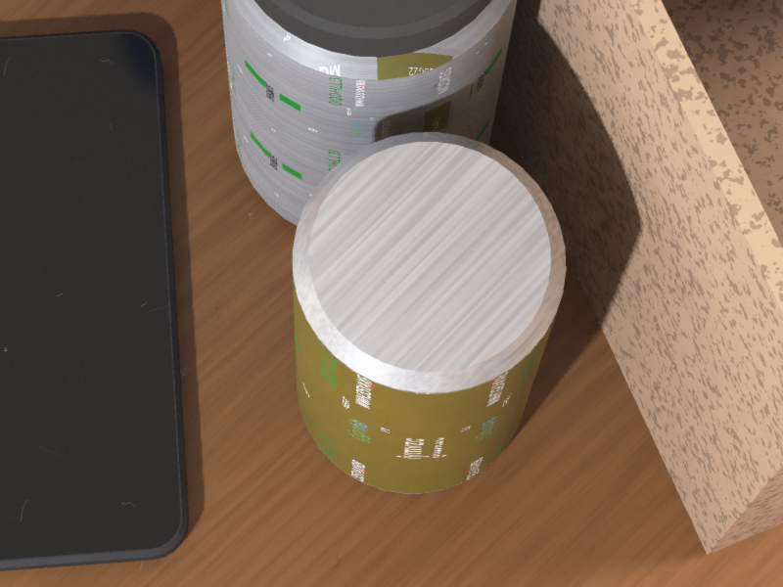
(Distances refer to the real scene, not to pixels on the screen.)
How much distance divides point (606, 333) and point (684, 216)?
130mm

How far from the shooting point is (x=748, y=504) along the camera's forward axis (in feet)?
2.01

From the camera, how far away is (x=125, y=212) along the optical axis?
69.4cm

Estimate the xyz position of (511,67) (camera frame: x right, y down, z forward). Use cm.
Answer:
(3.4, -6.4, 68.0)

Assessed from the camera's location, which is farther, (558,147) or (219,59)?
(219,59)

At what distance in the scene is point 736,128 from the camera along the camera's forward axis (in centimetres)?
71.3

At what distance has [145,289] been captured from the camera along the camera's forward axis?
688mm

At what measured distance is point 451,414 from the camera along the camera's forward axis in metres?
0.59

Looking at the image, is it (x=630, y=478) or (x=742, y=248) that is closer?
(x=742, y=248)

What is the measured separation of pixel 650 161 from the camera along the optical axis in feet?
1.90

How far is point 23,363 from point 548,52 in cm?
17.5

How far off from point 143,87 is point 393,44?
16.1cm

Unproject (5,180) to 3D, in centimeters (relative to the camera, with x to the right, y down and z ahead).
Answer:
(-11.2, -3.3, 69.6)

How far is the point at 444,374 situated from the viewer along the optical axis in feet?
1.85

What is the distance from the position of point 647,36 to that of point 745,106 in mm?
182

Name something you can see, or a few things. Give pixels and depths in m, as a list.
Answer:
- can (422, 308): 0.570 m

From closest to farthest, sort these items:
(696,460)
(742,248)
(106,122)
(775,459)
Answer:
(742,248) < (775,459) < (696,460) < (106,122)

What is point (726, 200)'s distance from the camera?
0.53m
